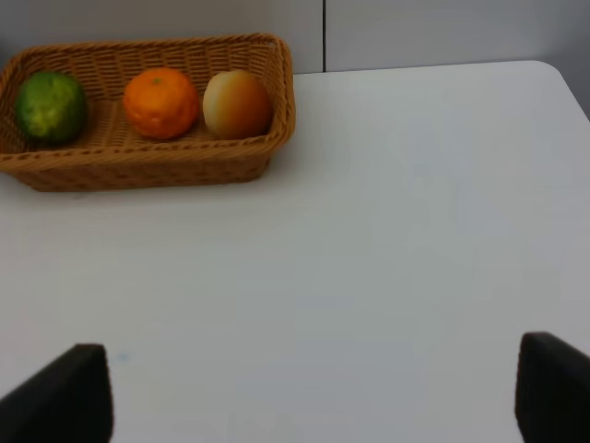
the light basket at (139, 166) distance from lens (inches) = 20
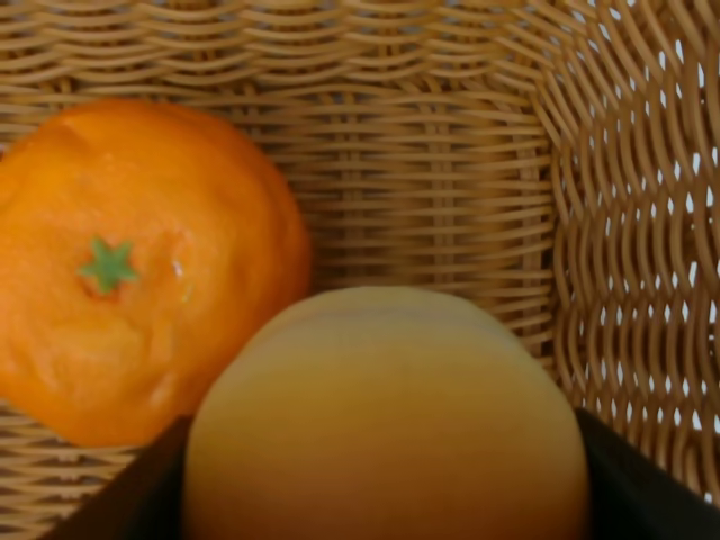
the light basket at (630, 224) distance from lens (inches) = 7
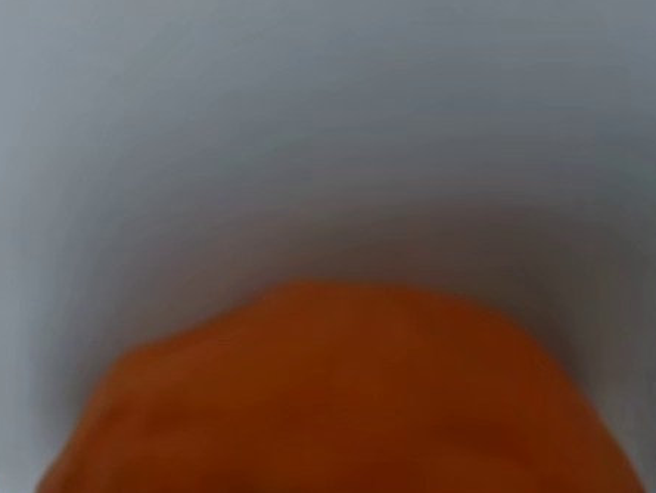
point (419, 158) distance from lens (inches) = 4
